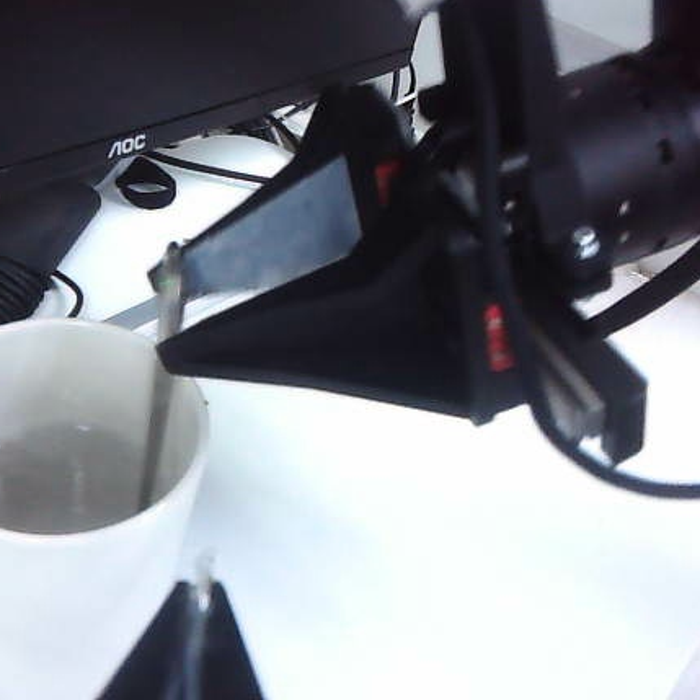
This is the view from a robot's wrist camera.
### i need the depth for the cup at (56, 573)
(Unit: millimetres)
190

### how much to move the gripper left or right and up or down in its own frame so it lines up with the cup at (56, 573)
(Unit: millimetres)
left: 47 / down: 72

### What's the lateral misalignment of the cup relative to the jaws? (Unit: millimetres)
left: 47

